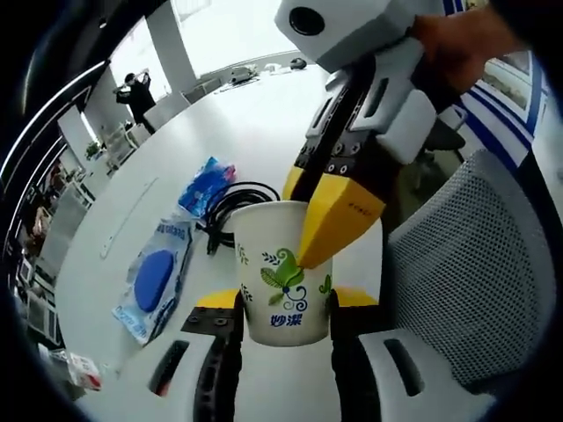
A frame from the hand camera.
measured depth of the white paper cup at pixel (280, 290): 0.09m
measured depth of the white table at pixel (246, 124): 0.51m
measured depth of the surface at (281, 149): 0.37m
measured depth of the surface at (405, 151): 0.06m
